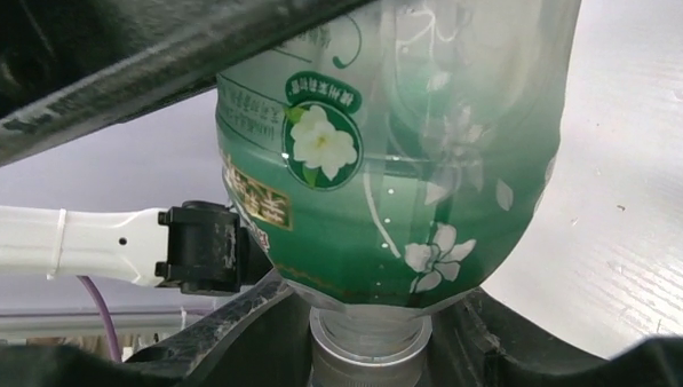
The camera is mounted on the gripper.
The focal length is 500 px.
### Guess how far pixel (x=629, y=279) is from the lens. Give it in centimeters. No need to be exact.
Depth: 22 centimeters.

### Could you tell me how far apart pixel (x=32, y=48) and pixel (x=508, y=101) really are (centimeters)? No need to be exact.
Close to 6 centimeters.

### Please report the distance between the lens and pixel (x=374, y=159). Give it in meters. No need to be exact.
I'd say 0.07 meters.

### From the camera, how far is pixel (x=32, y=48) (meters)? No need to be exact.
Estimated at 0.07 meters.

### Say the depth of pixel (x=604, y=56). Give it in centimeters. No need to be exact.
Around 25 centimeters.

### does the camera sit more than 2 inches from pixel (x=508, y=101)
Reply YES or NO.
YES

